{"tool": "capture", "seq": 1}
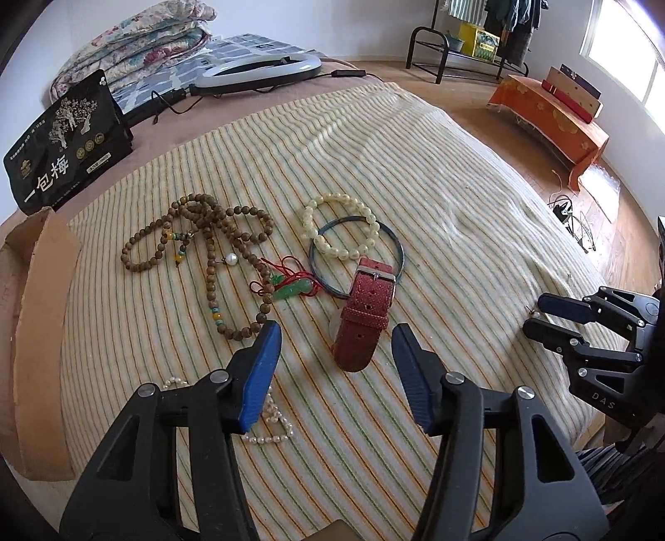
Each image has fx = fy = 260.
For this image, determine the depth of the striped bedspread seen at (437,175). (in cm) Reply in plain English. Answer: 23.8 centimetres.
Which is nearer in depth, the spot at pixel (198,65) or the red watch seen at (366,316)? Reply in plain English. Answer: The red watch seen at (366,316) is closer to the camera.
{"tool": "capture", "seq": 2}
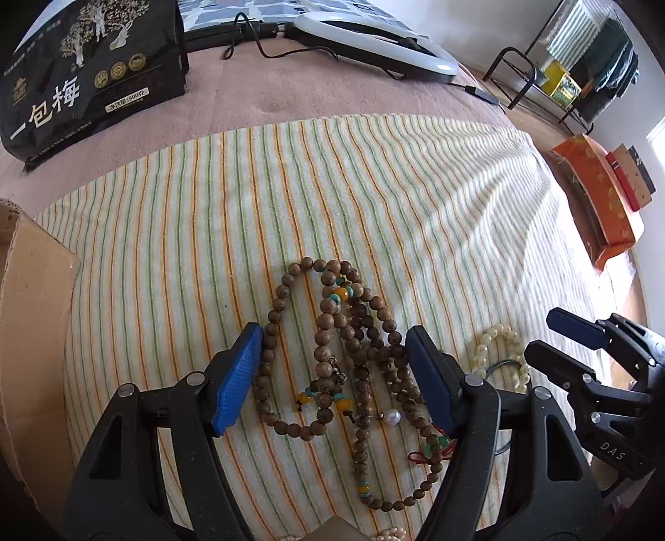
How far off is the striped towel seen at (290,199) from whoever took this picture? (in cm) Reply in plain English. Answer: 14.4 centimetres, roughly.
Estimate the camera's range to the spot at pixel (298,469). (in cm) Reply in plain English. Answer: Approximately 9.3 centimetres.
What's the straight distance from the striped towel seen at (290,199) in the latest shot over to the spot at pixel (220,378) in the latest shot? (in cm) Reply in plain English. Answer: 10.4 centimetres
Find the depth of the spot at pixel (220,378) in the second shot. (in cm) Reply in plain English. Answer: I'd say 7.1 centimetres.
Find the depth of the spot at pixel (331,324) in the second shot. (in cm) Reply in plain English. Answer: About 11.1 centimetres from the camera.
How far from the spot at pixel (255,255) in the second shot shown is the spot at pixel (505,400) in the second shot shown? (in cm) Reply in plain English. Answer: Estimated: 12.8 centimetres.
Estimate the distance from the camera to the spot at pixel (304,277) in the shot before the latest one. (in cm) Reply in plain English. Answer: About 17.1 centimetres.
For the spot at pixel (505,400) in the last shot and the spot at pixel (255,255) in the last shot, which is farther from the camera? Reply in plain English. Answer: I think the spot at pixel (255,255) in the last shot.
